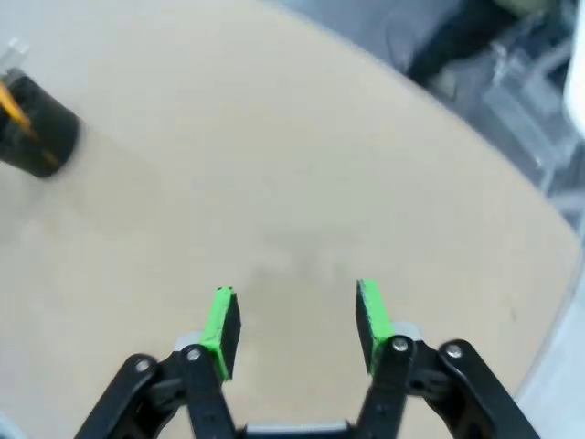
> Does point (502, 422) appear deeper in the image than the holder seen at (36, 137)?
Nope.
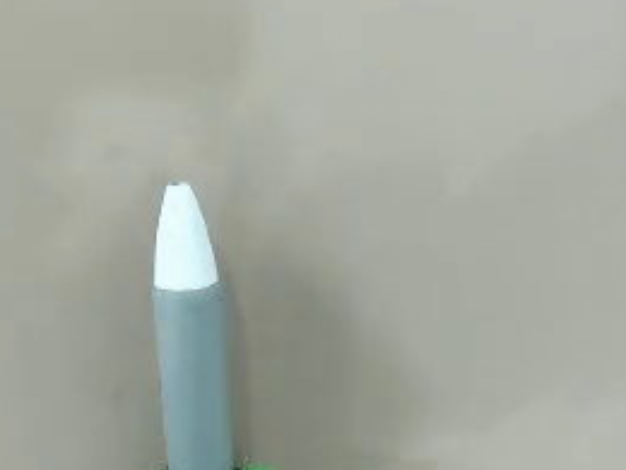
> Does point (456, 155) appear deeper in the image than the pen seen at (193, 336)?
Yep.
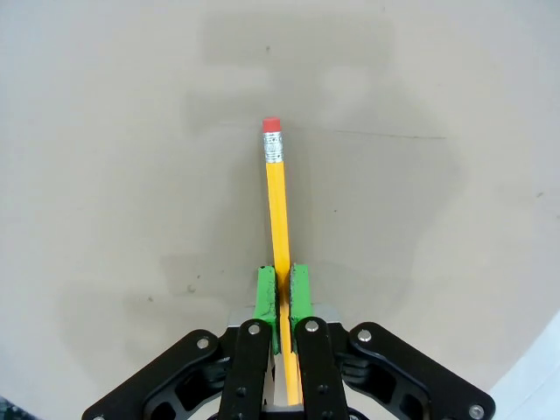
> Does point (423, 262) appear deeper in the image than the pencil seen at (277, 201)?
Yep.
